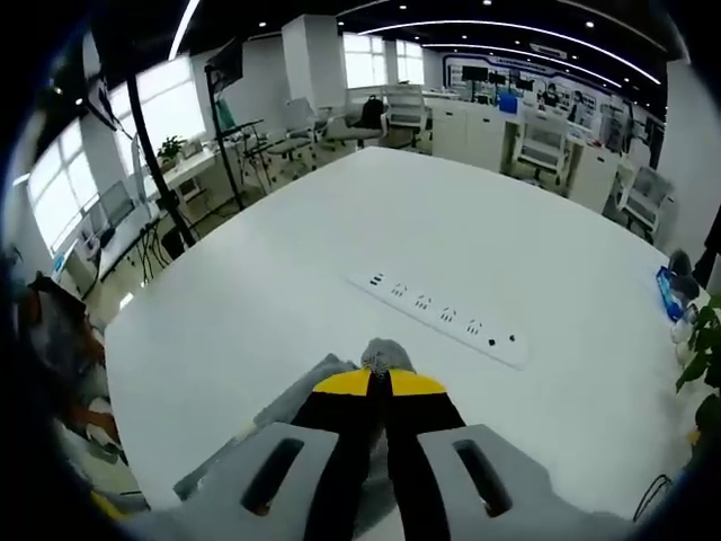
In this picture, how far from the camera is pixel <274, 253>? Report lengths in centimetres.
approximately 46.0 centimetres
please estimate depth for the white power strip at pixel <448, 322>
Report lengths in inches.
approximately 12.4 inches
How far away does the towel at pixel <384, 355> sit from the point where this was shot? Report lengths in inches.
approximately 5.0 inches
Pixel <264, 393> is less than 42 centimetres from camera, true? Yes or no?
yes
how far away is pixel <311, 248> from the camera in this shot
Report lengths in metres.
approximately 0.461 metres
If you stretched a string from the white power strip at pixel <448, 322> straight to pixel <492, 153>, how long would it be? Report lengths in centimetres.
approximately 237.2 centimetres
